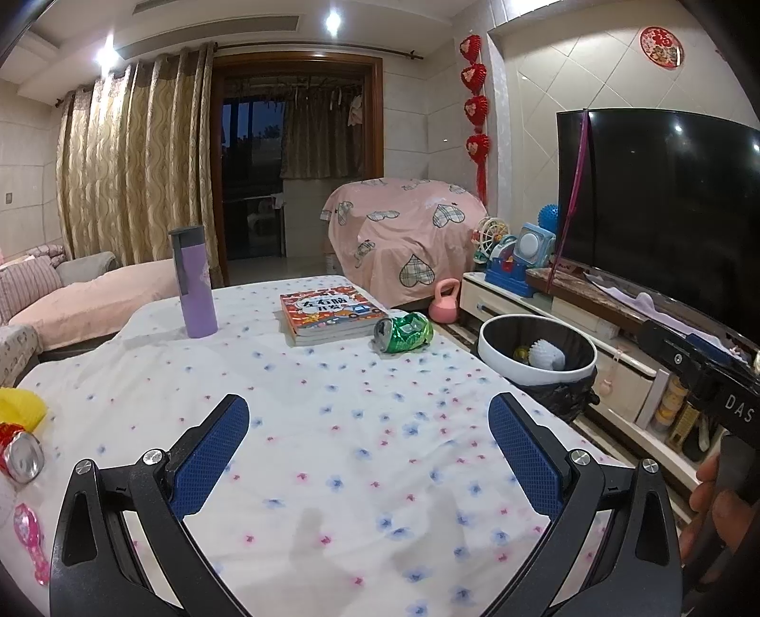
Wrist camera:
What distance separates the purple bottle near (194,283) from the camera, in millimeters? 422 millimeters
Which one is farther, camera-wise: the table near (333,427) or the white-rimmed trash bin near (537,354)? the white-rimmed trash bin
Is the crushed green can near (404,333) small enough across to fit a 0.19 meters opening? yes
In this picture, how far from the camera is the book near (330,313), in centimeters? 49.7 centimeters
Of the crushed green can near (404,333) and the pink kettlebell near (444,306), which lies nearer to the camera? the crushed green can
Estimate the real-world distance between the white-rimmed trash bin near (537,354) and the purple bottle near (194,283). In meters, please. 0.584 meters
